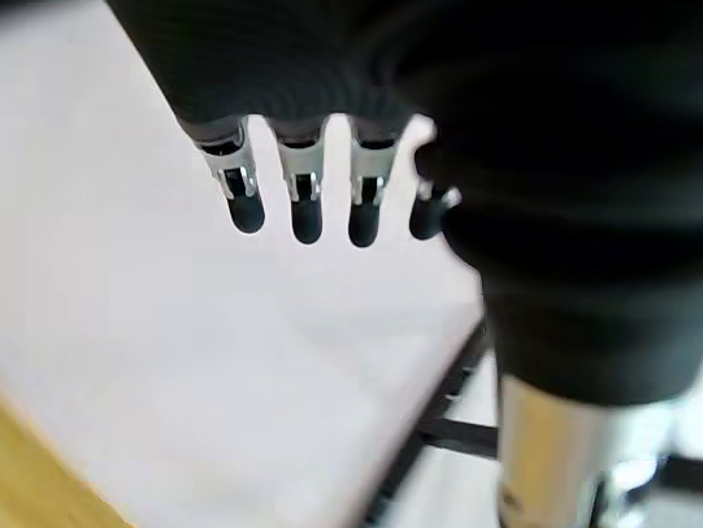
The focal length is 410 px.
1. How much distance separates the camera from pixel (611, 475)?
86 millimetres
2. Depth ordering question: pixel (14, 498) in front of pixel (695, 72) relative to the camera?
no
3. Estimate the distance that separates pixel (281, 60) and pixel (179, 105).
33 millimetres
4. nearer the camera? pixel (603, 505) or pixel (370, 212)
pixel (603, 505)
